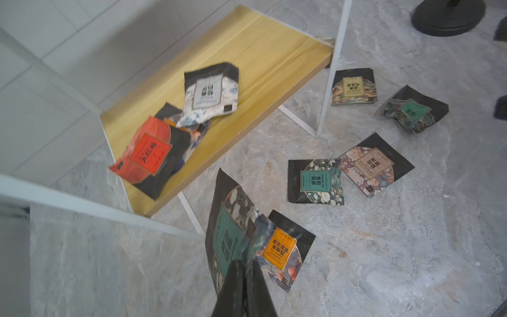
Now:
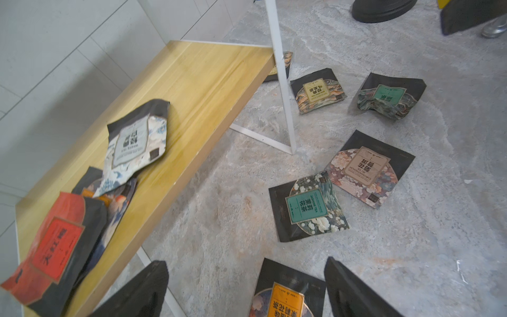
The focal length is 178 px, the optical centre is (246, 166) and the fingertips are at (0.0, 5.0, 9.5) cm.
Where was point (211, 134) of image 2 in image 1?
[270, 106]
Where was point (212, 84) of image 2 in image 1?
[275, 64]
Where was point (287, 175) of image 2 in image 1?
[307, 154]
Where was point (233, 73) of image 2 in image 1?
[295, 60]
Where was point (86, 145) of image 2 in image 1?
[160, 83]
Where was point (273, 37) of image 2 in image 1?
[339, 33]
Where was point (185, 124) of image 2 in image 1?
[249, 91]
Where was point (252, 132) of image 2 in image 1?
[285, 109]
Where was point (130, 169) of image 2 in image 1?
[207, 114]
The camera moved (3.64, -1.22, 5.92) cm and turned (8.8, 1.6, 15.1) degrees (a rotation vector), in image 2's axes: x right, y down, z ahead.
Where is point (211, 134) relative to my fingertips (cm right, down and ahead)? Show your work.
In image 1: (270, 106)
Lens distortion: small
With the camera's turn undone = (270, 106) rotated by (-8.8, -1.6, -15.1) degrees = (252, 132)
Disparity in x = 252 - 211 = 41 px
Pixels from centre = 252 - 246 = 6 px
Depth = (focal length × move right - pixels from centre × move ahead) / disparity = (178 × 3.64 - 6 × 5.92) / 41 = (647.92 - 35.52) / 41 = 612.4 / 41 = 14.9 cm
Right of the camera ≈ -3.0 cm
Down from the camera ≈ -2.5 cm
From the fingertips = (right, down, depth) - fingertips = (-3.0, -2.5, 14.9) - (0.0, 5.0, 9.5) = (-3.0, -7.5, 5.4) cm
Would closing now pinch that exact spot? no
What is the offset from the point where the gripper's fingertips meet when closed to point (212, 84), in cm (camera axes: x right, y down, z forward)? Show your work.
In image 1: (275, 64)
Lens distortion: small, but non-square pixels can throw off triangulation
Depth by eye ≈ 16.7 cm
Right of the camera ≈ -3.3 cm
Down from the camera ≈ -7.2 cm
From the fingertips = (right, down, depth) - fingertips = (-3.3, -7.2, 16.7) - (0.0, 5.0, 9.5) = (-3.3, -12.2, 7.2) cm
Would closing now pinch that exact spot? no
